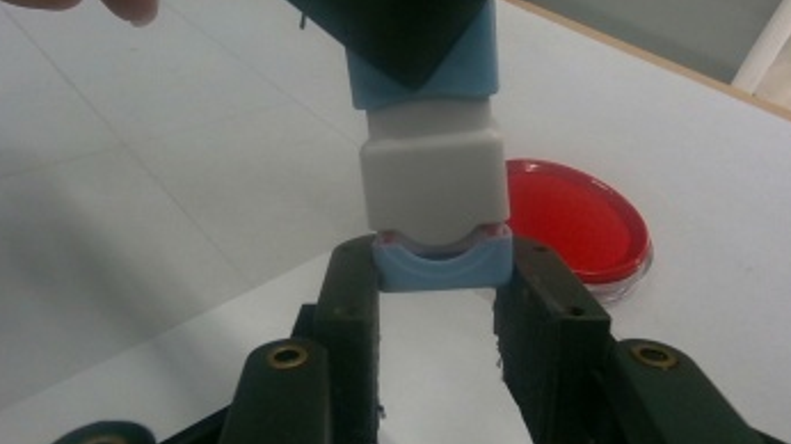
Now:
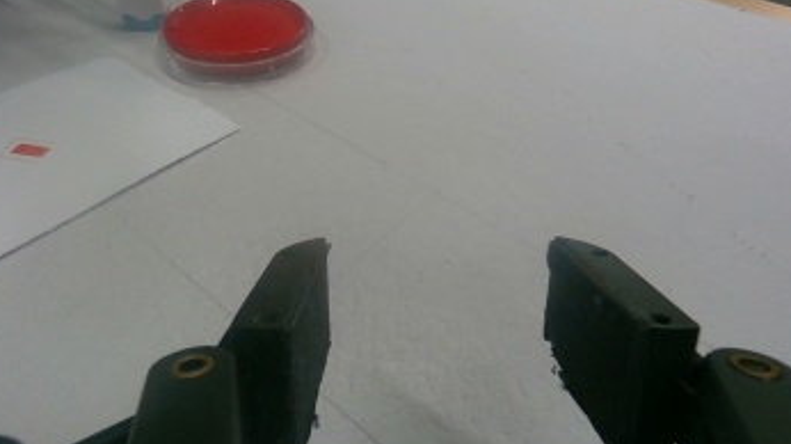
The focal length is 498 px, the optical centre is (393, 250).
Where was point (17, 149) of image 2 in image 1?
hidden
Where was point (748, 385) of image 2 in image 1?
on the gripper
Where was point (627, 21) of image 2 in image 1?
out of view
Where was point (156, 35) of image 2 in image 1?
hidden
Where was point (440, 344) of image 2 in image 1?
out of view
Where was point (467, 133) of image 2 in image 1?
out of view
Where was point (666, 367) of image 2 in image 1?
on the gripper
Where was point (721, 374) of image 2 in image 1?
on the gripper
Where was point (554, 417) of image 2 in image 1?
out of view
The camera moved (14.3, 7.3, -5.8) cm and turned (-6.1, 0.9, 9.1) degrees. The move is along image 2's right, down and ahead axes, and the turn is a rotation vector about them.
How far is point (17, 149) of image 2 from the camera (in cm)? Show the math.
Same point in image 1: hidden, so can't triangulate
Depth ≈ 20.7 cm
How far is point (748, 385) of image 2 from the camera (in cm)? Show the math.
Same point in image 1: it moves with the camera, so can't triangulate
Depth ≈ 6.2 cm
